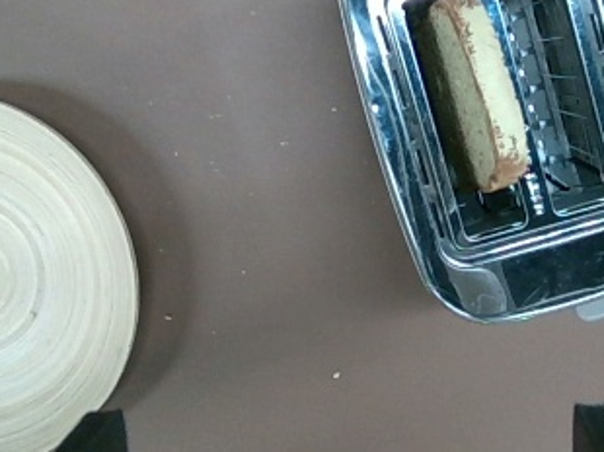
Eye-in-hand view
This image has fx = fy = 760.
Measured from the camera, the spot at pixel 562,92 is 47.3 centimetres away.
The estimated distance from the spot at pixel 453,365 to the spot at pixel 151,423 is 25.7 centimetres.
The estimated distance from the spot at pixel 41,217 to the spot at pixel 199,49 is 17.9 centimetres.
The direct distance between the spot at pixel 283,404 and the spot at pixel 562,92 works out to 34.7 centimetres.
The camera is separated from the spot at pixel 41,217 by 62.0 centimetres.
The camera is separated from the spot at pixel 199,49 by 59.8 centimetres.
